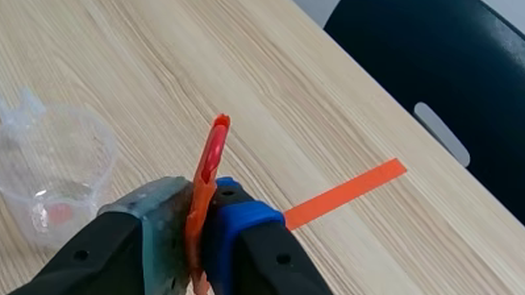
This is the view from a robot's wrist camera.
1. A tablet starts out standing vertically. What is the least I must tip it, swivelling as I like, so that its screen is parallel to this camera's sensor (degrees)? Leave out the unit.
49
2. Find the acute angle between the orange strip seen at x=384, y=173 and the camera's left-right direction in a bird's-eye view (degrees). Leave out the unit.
34
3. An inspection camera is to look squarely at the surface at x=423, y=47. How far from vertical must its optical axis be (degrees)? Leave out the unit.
69
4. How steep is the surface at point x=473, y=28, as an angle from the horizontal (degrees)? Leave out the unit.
46
